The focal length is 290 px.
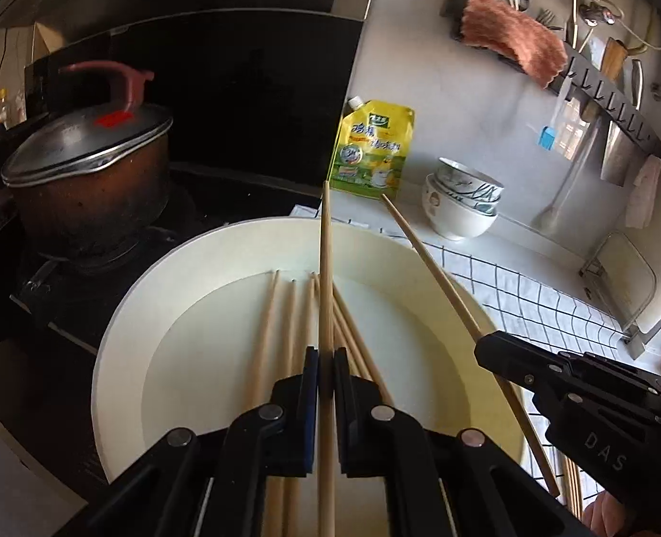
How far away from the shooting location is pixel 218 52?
1.101 feet

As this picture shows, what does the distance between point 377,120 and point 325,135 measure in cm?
10.9

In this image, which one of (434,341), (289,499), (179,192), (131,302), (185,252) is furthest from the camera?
(179,192)

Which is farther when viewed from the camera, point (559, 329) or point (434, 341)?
point (559, 329)

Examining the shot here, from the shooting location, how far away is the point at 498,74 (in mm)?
361

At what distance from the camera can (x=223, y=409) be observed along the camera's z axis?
17.3cm

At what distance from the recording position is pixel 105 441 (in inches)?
3.67

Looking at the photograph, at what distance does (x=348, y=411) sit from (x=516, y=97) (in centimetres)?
56.2

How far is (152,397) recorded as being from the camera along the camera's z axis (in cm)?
16.3

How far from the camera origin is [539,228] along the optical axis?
51.9 centimetres

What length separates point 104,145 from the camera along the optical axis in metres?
0.155

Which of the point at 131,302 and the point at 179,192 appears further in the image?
the point at 179,192

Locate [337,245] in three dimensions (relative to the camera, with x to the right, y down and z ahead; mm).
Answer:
(7, -21, 277)

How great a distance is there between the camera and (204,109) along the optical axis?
1.311ft

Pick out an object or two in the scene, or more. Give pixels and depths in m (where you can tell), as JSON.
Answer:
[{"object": "lidded brown pot", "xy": [87, 172], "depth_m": 0.149}, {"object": "pink cloth", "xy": [512, 38]}, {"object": "yellow pouch", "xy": [374, 151], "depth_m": 0.472}, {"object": "wide cream bowl", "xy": [192, 268], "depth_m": 0.216}]

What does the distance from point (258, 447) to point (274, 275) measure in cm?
22.0

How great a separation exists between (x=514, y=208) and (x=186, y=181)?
62.4cm

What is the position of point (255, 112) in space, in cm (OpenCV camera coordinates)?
(-11.5, -24.4, 39.9)
